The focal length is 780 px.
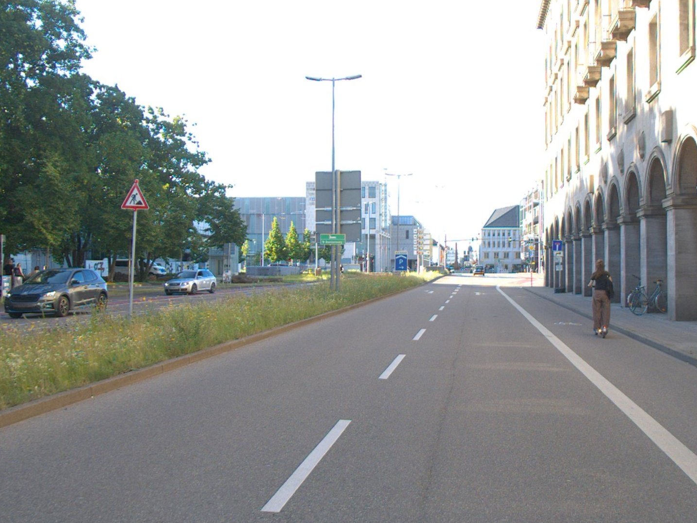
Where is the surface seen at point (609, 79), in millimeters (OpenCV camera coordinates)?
(10591, -7009, 31587)

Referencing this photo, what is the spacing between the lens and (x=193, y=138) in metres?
70.2

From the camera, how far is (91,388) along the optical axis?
28.5 feet

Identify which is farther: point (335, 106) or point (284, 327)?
point (335, 106)

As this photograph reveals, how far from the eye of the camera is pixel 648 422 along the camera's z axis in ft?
26.0

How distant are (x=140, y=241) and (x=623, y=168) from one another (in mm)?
31097

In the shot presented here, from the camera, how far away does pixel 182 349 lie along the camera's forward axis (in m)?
12.1

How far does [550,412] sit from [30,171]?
152 ft

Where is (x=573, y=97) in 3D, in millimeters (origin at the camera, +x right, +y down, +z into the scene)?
(11151, -7765, 38721)

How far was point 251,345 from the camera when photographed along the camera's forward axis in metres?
14.2

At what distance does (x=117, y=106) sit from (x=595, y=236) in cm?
4251

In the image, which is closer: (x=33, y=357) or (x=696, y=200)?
(x=33, y=357)

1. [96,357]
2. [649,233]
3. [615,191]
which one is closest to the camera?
[96,357]

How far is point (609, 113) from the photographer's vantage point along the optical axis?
90.9 ft

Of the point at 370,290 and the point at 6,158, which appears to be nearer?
the point at 370,290

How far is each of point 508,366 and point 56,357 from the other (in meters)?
6.76

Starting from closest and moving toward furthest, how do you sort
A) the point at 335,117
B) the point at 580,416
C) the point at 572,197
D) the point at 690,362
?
the point at 580,416 < the point at 690,362 < the point at 335,117 < the point at 572,197

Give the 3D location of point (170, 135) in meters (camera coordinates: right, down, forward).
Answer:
(-16.54, -11.17, 72.92)

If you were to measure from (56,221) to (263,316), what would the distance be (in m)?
26.9

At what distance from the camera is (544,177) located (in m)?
60.3

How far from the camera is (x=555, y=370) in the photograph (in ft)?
38.8

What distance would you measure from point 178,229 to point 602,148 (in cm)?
3472

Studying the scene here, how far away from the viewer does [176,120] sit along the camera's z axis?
7015 centimetres
